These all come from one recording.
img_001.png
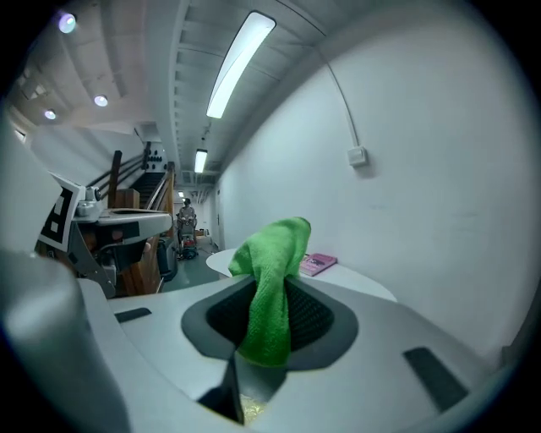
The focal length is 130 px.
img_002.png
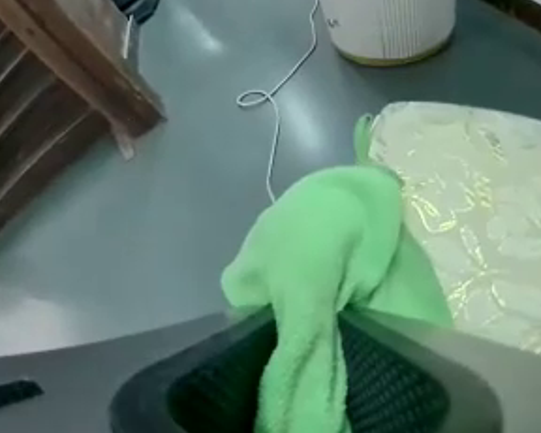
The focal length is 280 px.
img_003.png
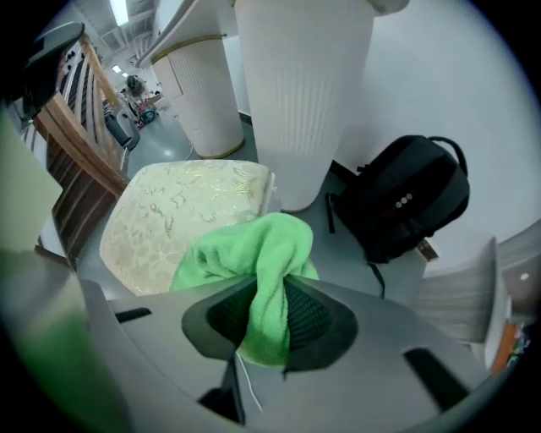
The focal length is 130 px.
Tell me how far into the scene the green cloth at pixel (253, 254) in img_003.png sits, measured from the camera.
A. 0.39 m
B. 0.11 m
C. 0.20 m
B.
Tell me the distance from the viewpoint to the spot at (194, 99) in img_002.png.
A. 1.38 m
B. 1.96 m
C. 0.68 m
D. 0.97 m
D.
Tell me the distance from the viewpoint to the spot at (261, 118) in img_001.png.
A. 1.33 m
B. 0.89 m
A.
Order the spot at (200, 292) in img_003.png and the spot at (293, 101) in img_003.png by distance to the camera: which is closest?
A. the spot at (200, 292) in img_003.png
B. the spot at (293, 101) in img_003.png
A.
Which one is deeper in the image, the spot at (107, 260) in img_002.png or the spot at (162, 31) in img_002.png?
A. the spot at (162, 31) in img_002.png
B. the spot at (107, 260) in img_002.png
A.
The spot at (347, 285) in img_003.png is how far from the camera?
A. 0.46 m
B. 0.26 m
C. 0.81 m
A.
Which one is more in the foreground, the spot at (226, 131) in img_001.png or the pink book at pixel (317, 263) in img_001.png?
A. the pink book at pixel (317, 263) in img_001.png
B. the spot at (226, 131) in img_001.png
A.
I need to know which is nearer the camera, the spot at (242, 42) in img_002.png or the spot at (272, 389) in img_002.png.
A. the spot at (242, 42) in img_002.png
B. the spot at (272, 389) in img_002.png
B.
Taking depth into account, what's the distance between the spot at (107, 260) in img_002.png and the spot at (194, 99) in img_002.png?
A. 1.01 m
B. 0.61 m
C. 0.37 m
B.
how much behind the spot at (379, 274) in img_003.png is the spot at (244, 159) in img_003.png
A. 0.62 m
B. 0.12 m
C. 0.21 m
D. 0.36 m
D.
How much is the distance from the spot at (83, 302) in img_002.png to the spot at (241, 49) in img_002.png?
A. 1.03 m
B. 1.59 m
A.
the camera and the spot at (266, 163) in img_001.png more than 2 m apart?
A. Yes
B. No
B.
